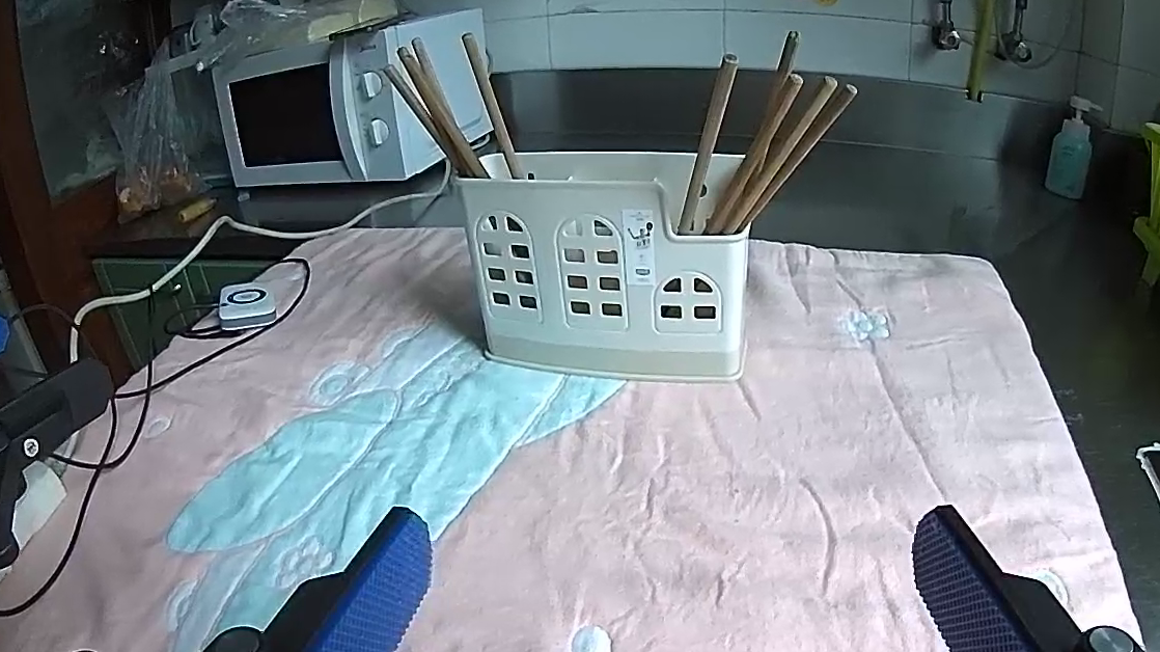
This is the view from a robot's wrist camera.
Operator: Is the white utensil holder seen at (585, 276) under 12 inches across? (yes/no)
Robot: Yes.
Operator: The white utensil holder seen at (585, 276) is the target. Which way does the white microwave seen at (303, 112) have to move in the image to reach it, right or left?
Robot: Right.
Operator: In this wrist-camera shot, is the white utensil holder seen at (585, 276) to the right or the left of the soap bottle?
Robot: Left.
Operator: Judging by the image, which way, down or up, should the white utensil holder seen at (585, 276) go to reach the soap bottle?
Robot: Up.
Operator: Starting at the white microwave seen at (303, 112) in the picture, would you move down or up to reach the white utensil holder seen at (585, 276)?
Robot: Down.
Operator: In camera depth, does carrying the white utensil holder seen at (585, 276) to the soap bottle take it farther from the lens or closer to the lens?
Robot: Farther.
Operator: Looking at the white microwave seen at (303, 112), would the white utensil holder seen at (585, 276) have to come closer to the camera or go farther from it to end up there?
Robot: Farther.
